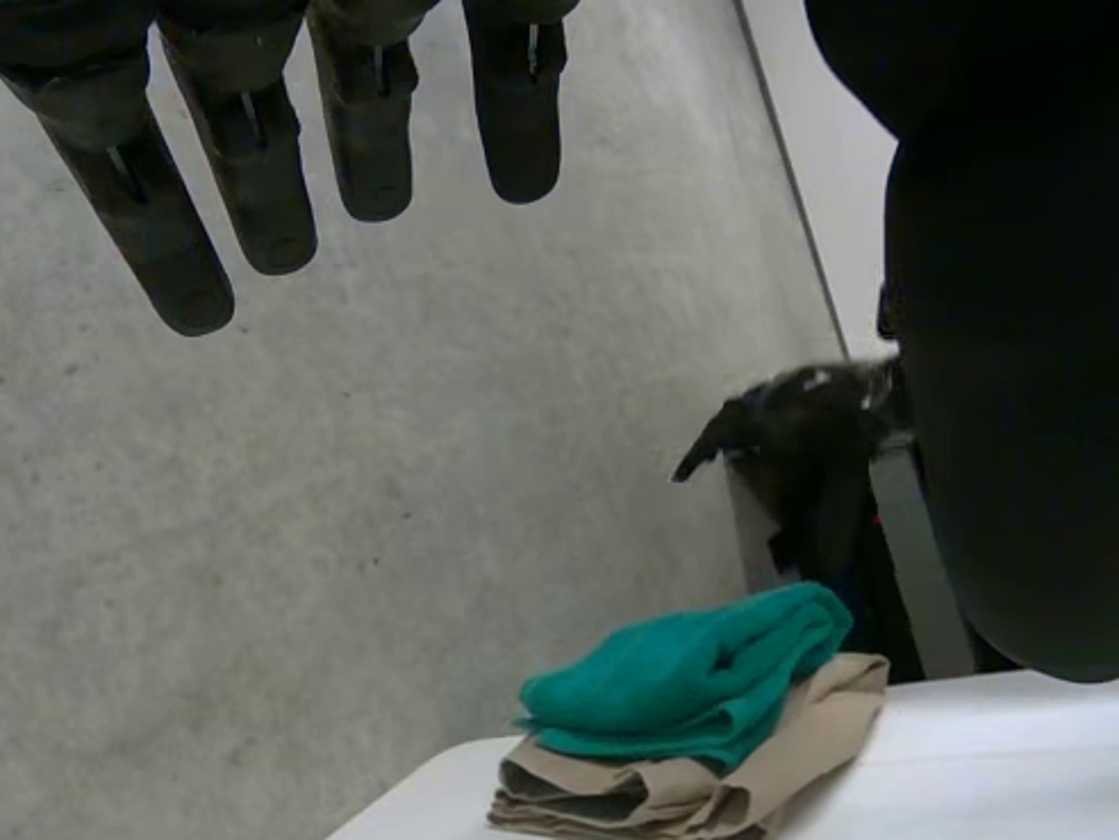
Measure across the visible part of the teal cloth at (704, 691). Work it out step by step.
Real size ≈ 21.7 cm
Opposite edges: (535, 733), (827, 661)
Apparent size = √((827 - 535)² + (733 - 661)²) = 301 px
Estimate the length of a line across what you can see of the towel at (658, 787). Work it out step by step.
Real size ≈ 26.6 cm
Opposite edges: (506, 828), (866, 732)
Apparent size = √((866 - 506)² + (828 - 732)²) = 373 px
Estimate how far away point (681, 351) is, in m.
1.681
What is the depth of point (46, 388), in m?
0.681
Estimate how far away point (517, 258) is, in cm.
127.9
